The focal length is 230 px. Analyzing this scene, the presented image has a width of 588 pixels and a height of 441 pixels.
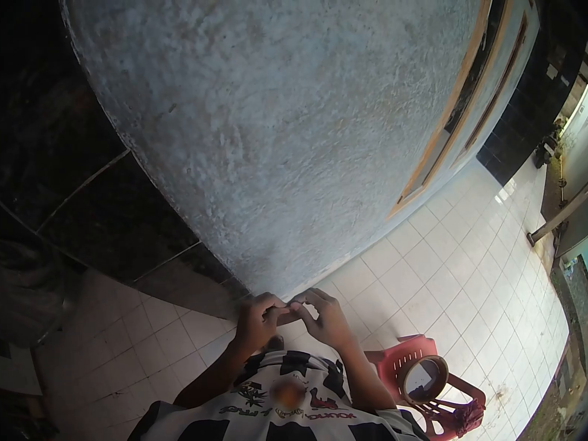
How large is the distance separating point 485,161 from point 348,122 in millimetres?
3350

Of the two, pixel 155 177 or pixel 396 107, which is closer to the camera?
pixel 155 177

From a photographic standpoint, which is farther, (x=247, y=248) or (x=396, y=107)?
(x=247, y=248)

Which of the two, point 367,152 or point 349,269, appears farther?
point 349,269

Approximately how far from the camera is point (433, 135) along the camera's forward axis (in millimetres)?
727

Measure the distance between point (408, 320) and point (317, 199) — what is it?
1467 millimetres

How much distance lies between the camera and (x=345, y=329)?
388 millimetres

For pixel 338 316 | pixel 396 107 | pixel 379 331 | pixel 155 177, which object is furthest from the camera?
pixel 379 331

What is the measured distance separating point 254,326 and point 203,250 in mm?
188

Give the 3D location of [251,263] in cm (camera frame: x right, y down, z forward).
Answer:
(-12.3, 12.3, 64.1)

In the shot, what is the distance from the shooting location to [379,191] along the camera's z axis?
82.8 cm

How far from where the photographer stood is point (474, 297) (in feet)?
4.908

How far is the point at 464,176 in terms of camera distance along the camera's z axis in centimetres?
222.6

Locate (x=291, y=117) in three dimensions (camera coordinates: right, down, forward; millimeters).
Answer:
(-4, -156, 318)

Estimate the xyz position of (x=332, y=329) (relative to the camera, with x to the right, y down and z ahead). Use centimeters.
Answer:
(7.2, 20.4, 38.7)

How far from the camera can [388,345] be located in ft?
4.508

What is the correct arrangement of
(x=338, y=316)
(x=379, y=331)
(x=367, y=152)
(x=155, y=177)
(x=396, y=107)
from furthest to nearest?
(x=379, y=331), (x=367, y=152), (x=396, y=107), (x=338, y=316), (x=155, y=177)

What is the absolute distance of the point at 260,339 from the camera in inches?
15.13

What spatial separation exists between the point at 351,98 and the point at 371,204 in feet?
1.959

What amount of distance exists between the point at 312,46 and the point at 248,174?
0.736 ft

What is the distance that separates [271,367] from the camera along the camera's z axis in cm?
42.7

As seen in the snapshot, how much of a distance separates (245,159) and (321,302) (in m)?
0.288

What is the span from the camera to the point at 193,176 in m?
0.295
